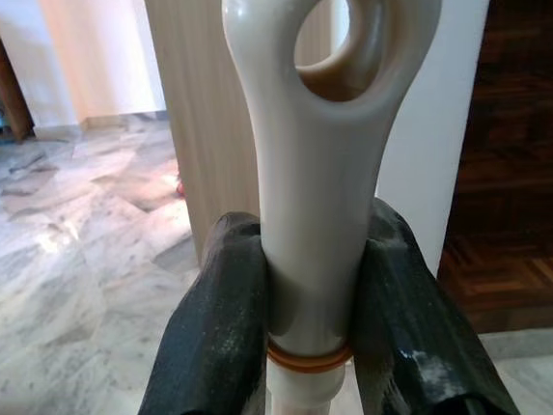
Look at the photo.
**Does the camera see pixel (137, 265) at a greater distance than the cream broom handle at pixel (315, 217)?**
Yes

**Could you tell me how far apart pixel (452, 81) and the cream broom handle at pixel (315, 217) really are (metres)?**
0.622 metres

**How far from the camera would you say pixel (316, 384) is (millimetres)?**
97 millimetres

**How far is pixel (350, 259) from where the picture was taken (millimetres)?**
74 millimetres

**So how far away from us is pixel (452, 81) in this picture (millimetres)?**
597 millimetres

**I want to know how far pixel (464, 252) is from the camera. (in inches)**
39.2 inches

